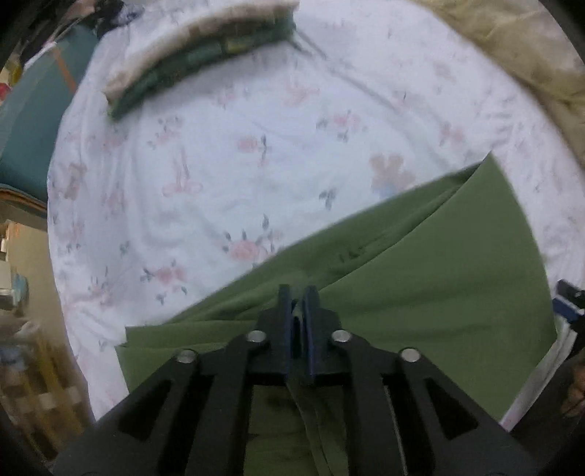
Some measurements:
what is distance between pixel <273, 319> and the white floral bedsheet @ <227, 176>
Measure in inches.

6.3

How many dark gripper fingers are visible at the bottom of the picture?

Two

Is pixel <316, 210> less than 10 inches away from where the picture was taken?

yes

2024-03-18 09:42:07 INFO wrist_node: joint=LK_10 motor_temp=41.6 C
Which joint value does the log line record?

The log line records the joint as LK_10.

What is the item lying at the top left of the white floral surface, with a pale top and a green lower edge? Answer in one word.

Cloth

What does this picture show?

A dark robot gripper is at a rumpled green cloth spread over a white fabric with a floral pattern, with another folded cloth further back.

